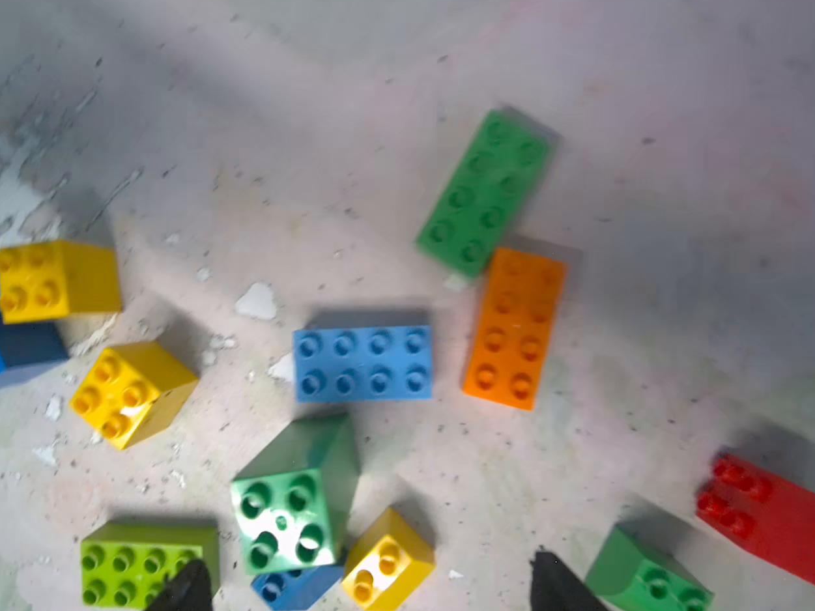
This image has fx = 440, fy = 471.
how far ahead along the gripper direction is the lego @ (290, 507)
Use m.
0.042 metres
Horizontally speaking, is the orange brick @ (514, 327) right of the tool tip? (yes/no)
yes
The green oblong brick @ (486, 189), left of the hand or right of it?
right
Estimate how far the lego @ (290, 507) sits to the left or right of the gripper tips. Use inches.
0.9 inches to the left
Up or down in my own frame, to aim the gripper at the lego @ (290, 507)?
down
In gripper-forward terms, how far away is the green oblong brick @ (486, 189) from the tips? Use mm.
137 millimetres
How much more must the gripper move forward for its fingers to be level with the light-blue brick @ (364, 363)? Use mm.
112 millimetres
